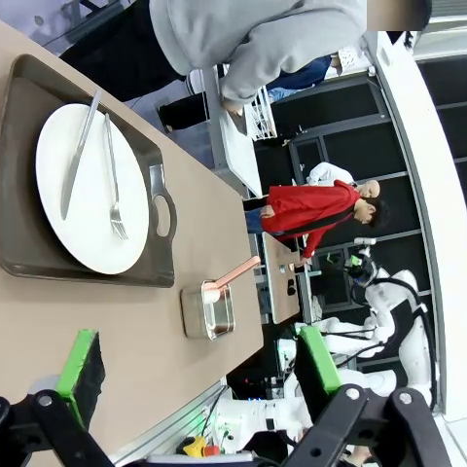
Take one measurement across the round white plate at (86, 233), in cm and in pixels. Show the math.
Physical span ≈ 24.9 cm
Edges: (64, 106), (120, 273)
Span in the image = √((120 - 64)² + (273 - 106)²) = 176 px
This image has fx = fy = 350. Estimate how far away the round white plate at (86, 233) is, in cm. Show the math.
Depth = focal length × physical span / span in the image = 350 × 24.9 / 176 = 49.5 cm
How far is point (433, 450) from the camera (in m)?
0.067
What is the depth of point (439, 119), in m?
3.691
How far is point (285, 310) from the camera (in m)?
2.468
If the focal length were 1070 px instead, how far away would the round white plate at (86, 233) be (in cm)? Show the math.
Depth = focal length × physical span / span in the image = 1070 × 24.9 / 176 = 151.4 cm
